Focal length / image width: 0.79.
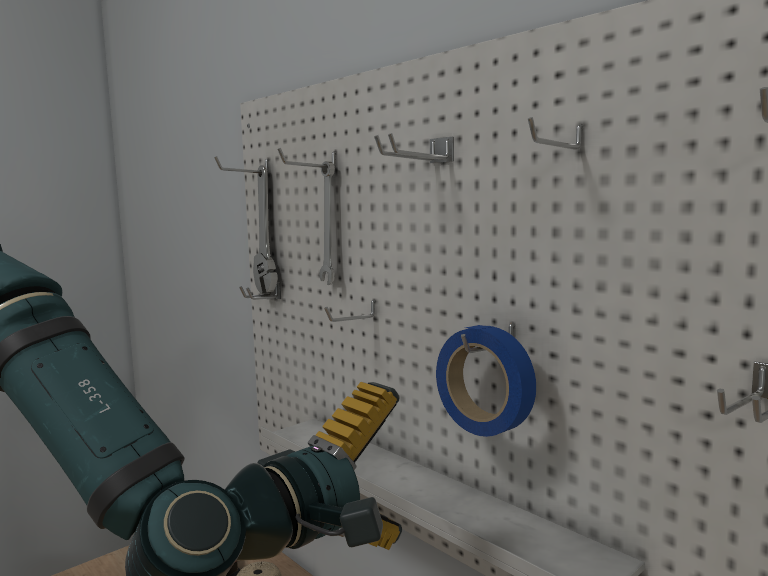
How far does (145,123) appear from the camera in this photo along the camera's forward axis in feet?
4.595

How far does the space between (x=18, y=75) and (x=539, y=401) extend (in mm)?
1409

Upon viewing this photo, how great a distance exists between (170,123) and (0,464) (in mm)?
920

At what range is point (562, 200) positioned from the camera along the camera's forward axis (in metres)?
0.603

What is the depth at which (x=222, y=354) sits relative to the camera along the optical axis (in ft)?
4.097

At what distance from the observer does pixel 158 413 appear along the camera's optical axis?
1.557 m

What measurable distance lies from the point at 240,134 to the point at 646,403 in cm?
82.2

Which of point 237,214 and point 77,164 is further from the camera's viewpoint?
point 77,164

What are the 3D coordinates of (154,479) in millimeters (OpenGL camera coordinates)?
(-158, -132, -421)

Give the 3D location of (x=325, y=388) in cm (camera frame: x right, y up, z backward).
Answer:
(-9.1, -15.6, -94.6)

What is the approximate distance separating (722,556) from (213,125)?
1.039 meters

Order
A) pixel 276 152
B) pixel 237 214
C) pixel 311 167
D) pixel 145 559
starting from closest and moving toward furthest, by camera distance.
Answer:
1. pixel 145 559
2. pixel 311 167
3. pixel 276 152
4. pixel 237 214

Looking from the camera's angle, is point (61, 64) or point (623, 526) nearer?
point (623, 526)

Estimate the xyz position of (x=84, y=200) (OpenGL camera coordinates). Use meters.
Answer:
(-0.754, 0.220, -1.534)

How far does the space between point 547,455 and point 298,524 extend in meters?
0.311

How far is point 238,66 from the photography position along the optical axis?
1070 mm

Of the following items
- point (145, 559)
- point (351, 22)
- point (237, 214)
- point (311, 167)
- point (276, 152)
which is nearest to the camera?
point (145, 559)

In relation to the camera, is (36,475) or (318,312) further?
(36,475)

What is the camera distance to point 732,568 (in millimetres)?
524

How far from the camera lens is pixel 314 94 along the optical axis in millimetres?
879

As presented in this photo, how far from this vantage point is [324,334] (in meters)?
0.931

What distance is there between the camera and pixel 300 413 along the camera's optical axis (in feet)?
3.310

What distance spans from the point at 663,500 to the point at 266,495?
1.200ft
